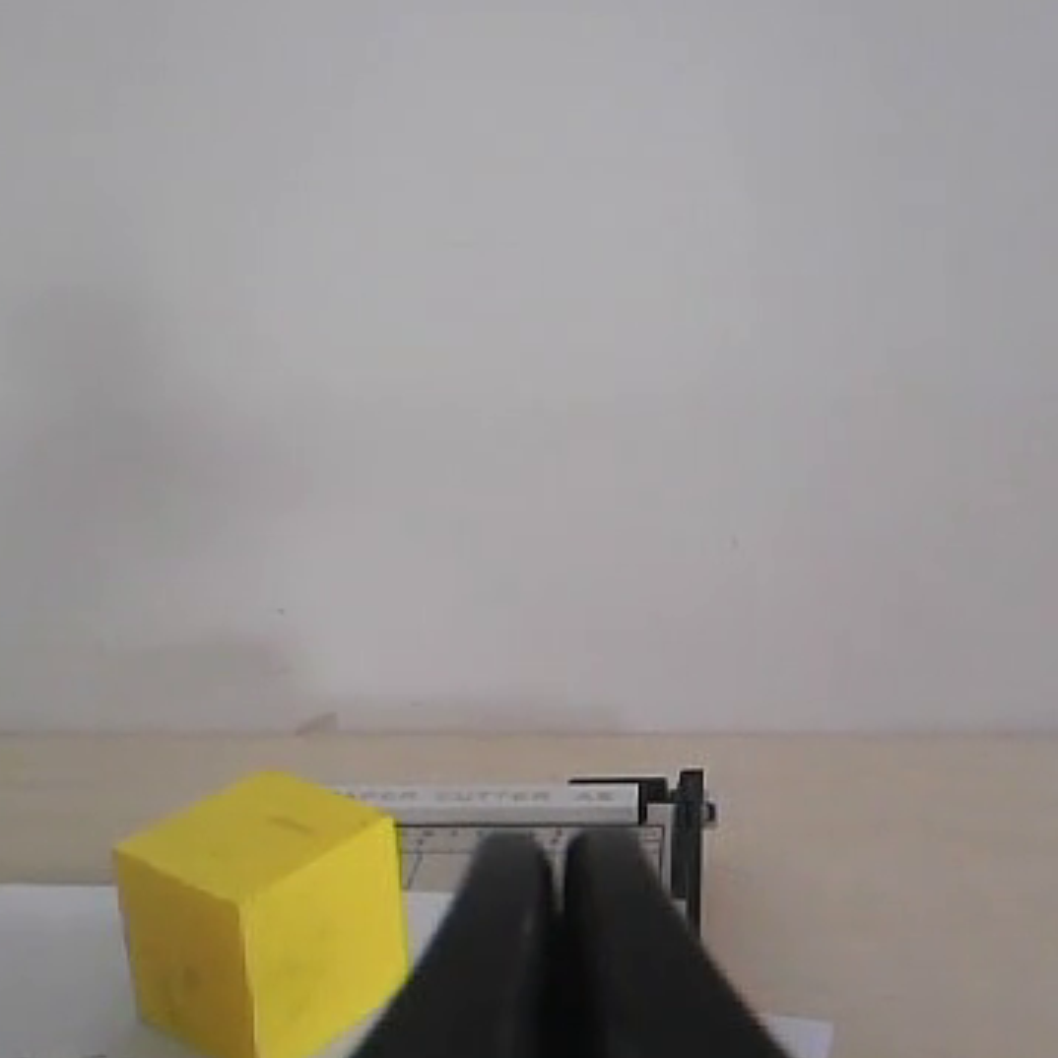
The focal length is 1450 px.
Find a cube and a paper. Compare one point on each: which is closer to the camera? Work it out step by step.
Cube: pixel (261, 893), depth ≈ 40.6 cm
Paper: pixel (19, 988), depth ≈ 47.7 cm
Depths: 40.6 < 47.7
Closer: cube
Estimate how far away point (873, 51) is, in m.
0.587
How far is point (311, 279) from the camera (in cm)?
64.2
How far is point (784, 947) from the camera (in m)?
0.539
